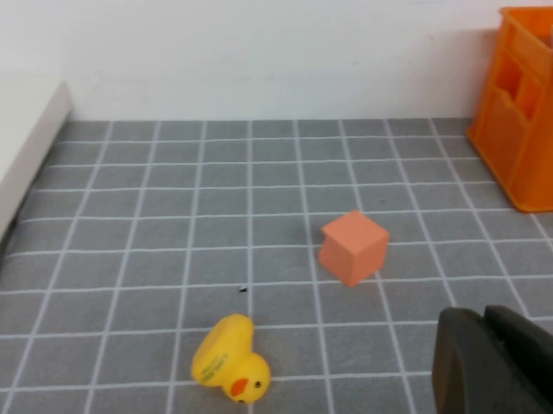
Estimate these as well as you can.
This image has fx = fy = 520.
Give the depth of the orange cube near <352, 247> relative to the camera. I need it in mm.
Looks like 386 mm.

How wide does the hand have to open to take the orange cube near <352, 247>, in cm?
Probably around 5.6 cm.

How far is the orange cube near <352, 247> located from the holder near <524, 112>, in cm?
That's roughly 20.8 cm.

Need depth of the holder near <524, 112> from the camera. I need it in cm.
I'd estimate 45.8 cm.

